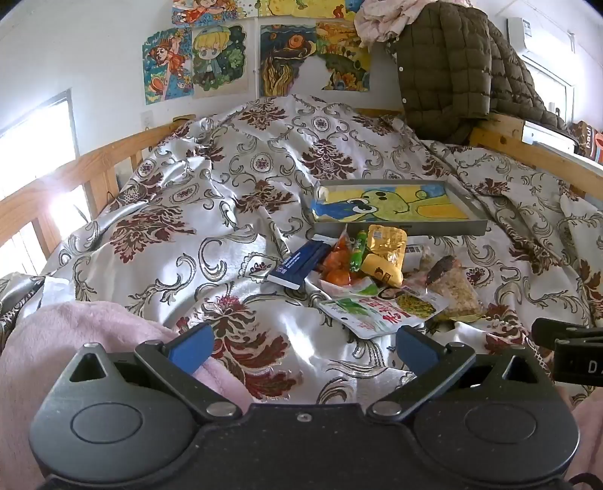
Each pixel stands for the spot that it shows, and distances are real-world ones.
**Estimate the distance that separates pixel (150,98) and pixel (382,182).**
116.6 centimetres

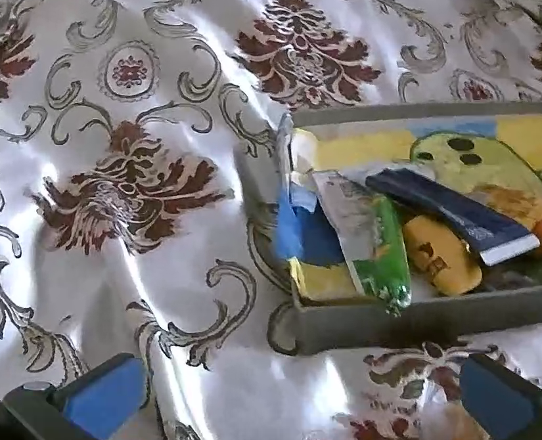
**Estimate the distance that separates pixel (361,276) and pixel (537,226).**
12.1 centimetres

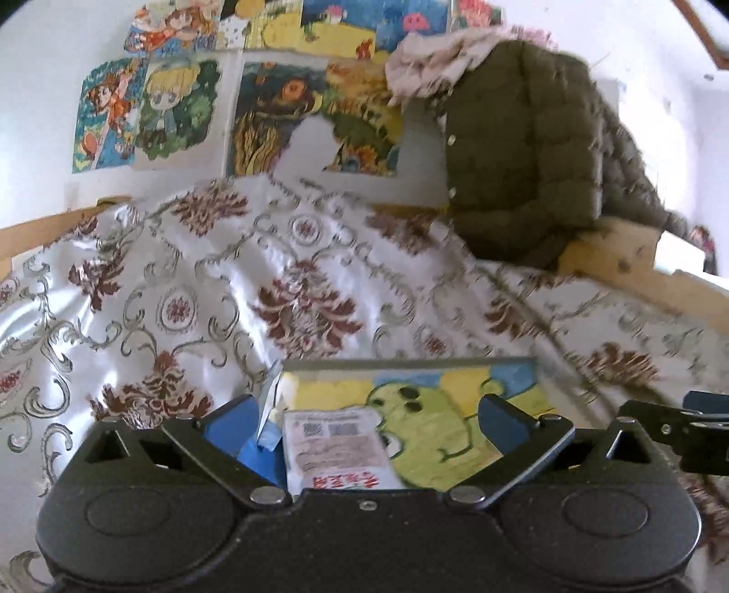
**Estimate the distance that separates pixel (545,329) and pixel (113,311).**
68.9 centimetres

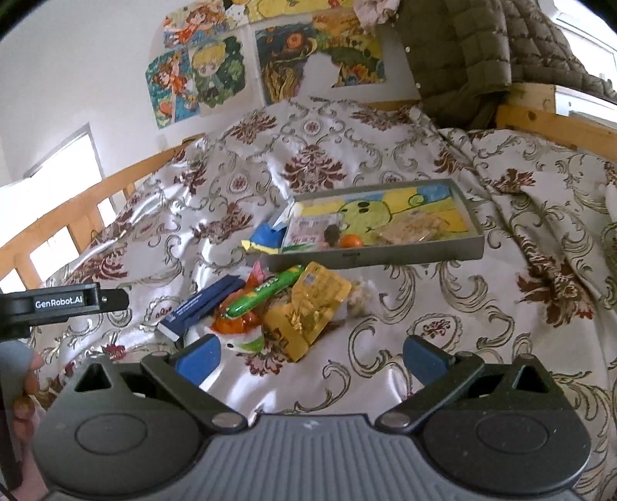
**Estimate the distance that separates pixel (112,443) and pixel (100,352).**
33.5 centimetres

